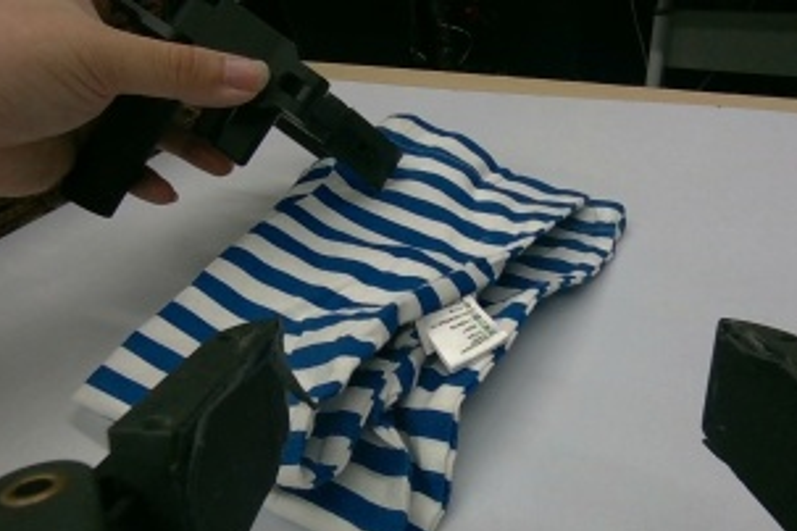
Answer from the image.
What does the small white label measure across? 2.7 cm
